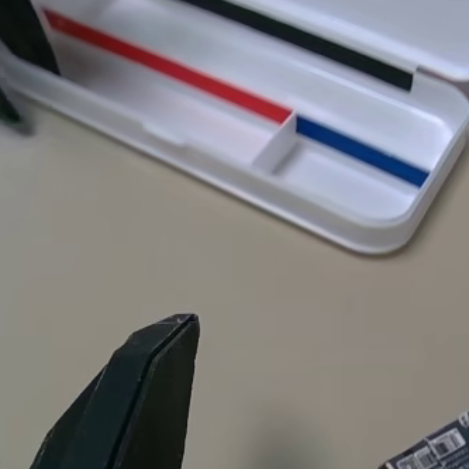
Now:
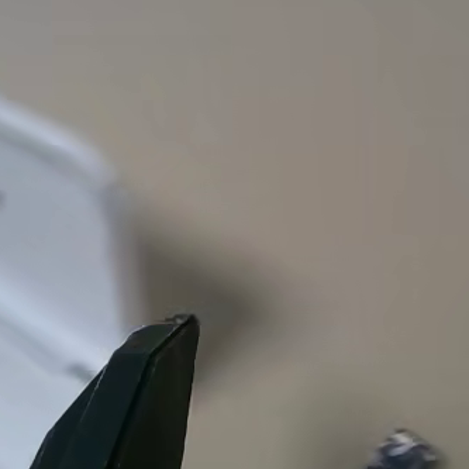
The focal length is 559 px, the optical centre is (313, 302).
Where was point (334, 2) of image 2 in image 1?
out of view
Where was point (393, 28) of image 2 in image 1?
out of view
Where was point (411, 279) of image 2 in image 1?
out of view
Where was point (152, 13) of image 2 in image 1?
out of view
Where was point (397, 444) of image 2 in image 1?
out of view
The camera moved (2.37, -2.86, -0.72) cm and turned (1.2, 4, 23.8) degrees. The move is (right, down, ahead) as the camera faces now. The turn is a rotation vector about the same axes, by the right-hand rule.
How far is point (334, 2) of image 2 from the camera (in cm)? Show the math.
In image 1: out of view, so can't triangulate
Depth by eye ≈ 32.0 cm
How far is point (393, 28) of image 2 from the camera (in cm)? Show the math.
In image 1: out of view, so can't triangulate
Depth by eye ≈ 30.1 cm
